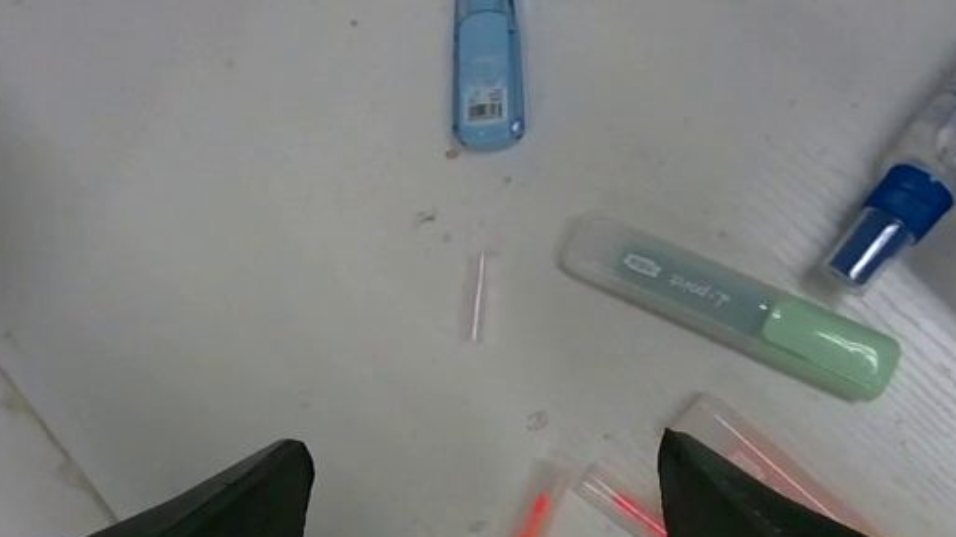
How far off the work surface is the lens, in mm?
Approximately 269 mm.

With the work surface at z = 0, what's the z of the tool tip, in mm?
Approximately 123 mm.

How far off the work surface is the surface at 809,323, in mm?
Approximately 16 mm.

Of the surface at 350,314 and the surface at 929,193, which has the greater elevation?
The surface at 929,193.

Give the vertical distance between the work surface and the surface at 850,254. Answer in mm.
Approximately 19 mm.

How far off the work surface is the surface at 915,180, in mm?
Approximately 24 mm.

